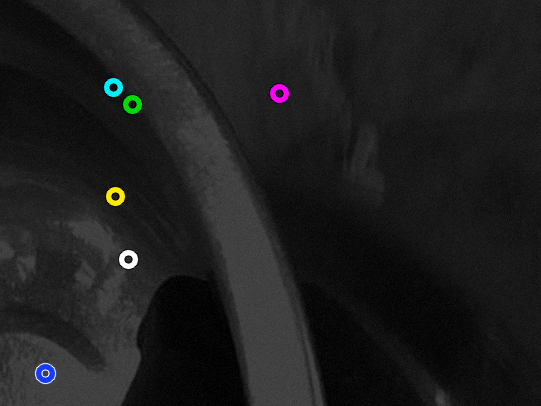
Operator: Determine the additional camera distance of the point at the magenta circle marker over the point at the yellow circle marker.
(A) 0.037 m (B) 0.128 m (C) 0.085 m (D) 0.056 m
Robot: B
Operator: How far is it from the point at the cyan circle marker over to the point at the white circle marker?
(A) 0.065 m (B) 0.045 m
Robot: B
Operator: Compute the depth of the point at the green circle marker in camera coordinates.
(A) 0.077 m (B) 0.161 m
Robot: A
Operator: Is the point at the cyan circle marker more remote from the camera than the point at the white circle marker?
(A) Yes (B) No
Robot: B
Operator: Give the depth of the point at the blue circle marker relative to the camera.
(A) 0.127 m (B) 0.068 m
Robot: A
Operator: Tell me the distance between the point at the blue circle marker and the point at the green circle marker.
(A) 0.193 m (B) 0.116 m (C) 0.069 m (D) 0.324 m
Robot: C
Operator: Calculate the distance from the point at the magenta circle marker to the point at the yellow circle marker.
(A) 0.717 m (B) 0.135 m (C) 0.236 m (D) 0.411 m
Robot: B
